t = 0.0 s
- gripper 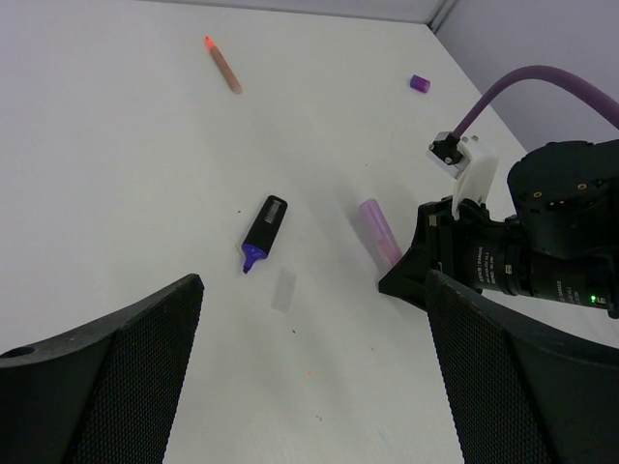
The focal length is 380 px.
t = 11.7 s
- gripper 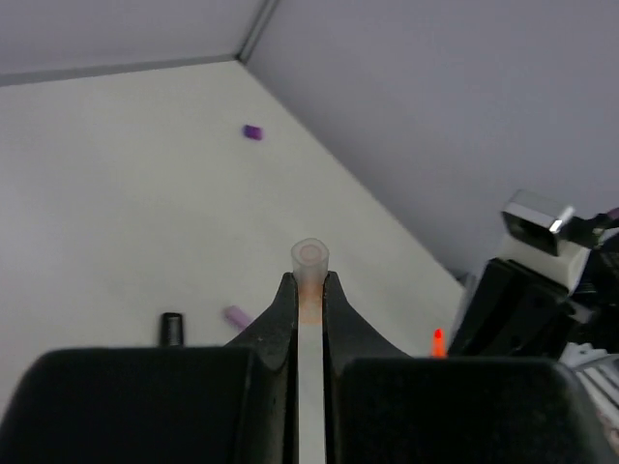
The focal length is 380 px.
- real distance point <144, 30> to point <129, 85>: 4 inches
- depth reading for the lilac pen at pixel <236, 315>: 18 inches
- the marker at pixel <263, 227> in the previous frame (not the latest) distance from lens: 15 inches
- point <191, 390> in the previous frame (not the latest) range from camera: 12 inches
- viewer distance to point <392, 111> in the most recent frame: 31 inches
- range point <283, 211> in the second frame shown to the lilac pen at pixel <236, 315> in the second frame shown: 9 inches
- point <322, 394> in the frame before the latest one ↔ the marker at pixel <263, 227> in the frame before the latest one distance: 7 inches
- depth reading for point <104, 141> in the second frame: 20 inches
